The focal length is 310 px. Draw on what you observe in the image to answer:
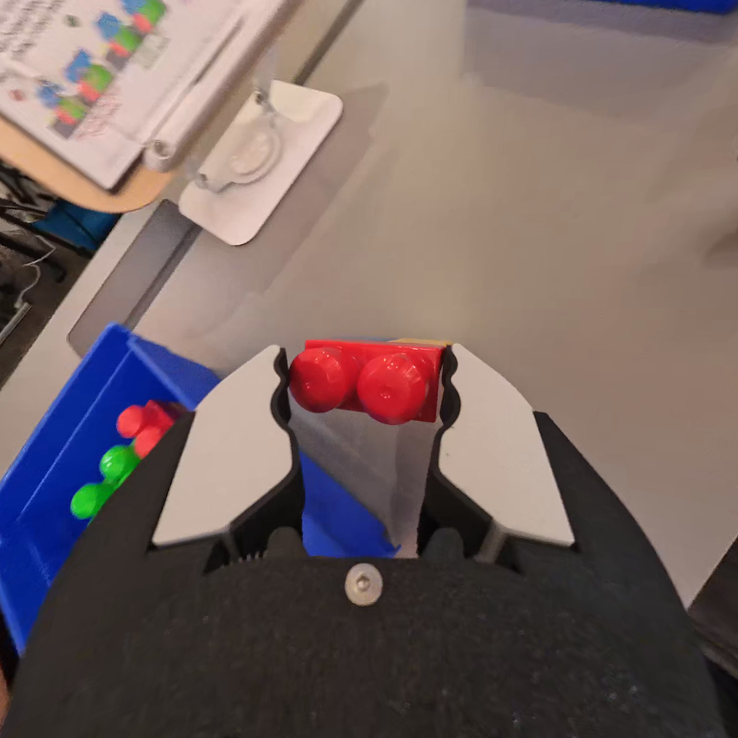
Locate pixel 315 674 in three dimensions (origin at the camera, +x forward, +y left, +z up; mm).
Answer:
(40, 7, -40)

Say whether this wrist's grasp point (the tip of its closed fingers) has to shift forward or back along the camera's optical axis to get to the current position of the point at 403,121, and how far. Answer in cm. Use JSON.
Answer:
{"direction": "forward", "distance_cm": 20.2}

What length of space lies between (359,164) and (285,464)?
378 millimetres

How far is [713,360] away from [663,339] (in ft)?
0.10

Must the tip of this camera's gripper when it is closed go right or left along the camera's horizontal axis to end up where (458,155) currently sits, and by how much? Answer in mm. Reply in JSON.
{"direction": "right", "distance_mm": 91}

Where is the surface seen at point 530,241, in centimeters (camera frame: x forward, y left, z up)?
(26.7, -13.9, 11.0)

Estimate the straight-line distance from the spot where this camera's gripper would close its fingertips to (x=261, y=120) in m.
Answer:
0.45

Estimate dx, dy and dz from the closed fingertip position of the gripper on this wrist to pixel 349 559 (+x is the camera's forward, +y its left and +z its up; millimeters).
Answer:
(-91, 2, -42)

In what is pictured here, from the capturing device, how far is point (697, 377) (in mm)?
208

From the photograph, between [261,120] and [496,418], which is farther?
[261,120]

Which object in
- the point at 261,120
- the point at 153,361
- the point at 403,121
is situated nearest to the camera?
the point at 153,361

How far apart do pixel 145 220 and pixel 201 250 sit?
145mm

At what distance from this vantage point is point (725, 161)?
0.761ft

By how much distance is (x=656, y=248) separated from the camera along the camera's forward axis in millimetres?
234

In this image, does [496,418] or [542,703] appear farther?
[496,418]

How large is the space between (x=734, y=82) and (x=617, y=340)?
22.9cm

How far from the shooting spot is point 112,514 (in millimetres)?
63

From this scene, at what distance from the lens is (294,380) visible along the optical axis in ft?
0.41

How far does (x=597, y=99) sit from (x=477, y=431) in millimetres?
367

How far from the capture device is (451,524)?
0.07m

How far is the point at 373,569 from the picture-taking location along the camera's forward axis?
0.05 metres

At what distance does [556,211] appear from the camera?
0.27m

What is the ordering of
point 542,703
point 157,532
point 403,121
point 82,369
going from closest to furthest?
point 542,703, point 157,532, point 82,369, point 403,121

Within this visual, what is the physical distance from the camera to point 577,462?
0.242ft

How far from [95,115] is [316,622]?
0.36 m

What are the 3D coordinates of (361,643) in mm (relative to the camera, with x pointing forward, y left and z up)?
(43, 1, -38)

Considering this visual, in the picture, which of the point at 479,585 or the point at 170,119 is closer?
the point at 479,585
